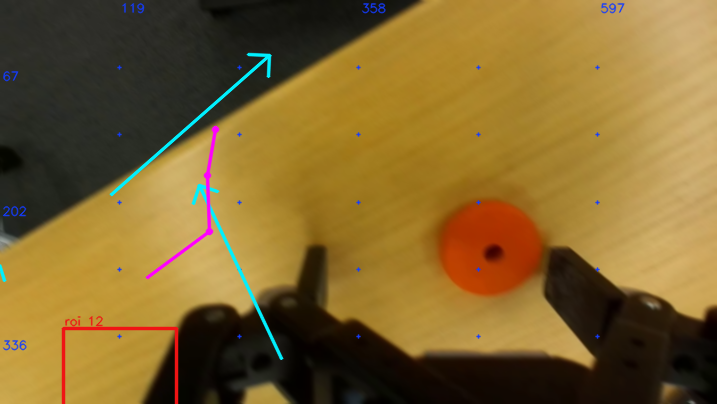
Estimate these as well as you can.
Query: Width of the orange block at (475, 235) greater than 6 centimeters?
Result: no
